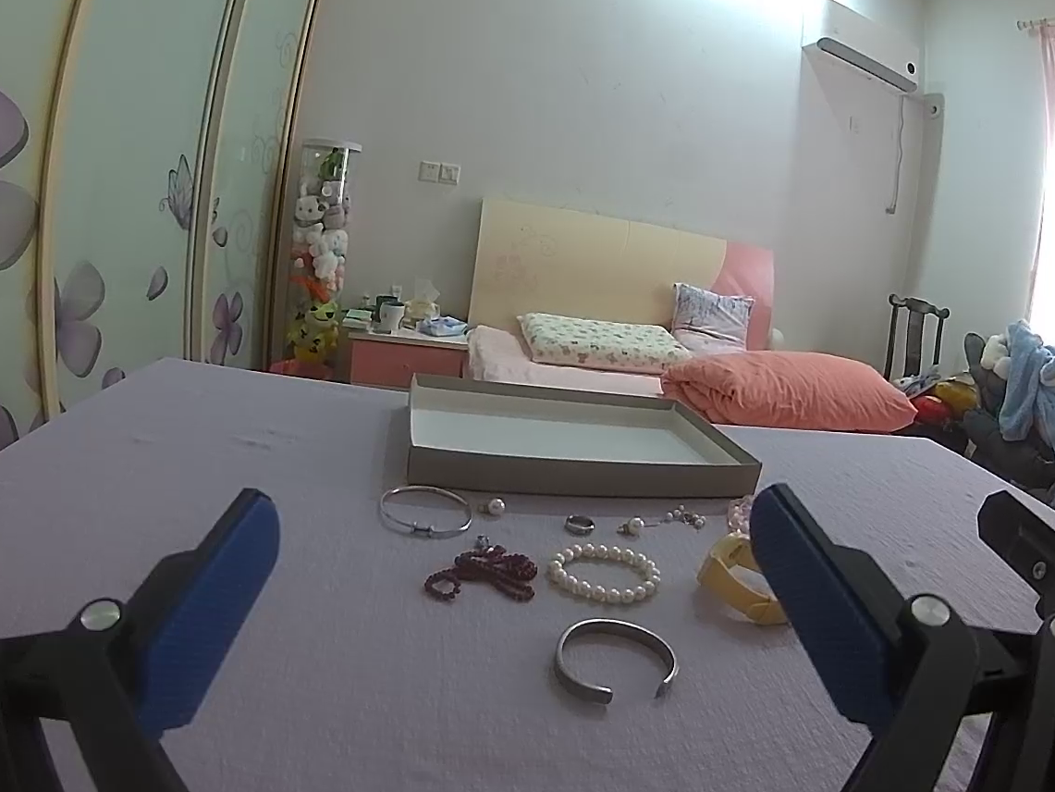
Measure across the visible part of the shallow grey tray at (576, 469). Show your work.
Real size: about 35.4 cm
Opposite edges: (408, 428), (760, 462)
Apparent size = sqrt((760 - 408)^2 + (462 - 428)^2) = 354 px
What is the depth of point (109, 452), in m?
0.374
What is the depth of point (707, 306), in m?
2.512
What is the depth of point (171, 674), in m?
0.061
